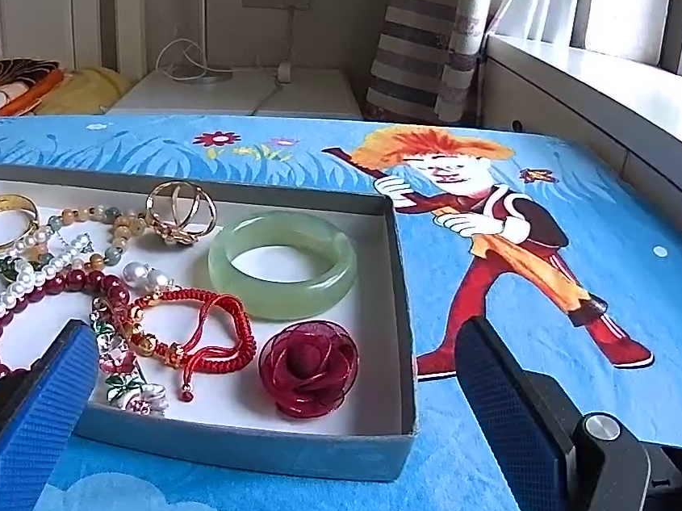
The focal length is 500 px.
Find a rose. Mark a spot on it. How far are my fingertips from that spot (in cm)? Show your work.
Where the fingertips would meet: pixel (282, 332), depth ~ 12.9 cm
Rose: pixel (307, 366), depth ~ 18.7 cm
Ahead = object depth - fingertip depth = 18.7 - 12.9 = 5.8 cm
Right of the fingertips ~ 1.0 cm
Down from the fingertips ~ 3.1 cm
Distance = sqrt(ahead**2 + right**2 + down**2) = sqrt(5.8**2 + 1.0**2 + 3.1**2) = 6.7 cm
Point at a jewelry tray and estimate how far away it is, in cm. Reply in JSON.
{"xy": [375, 303], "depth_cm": 24.5}
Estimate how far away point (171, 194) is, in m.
0.305
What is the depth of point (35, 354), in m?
0.206
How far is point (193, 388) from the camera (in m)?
0.198
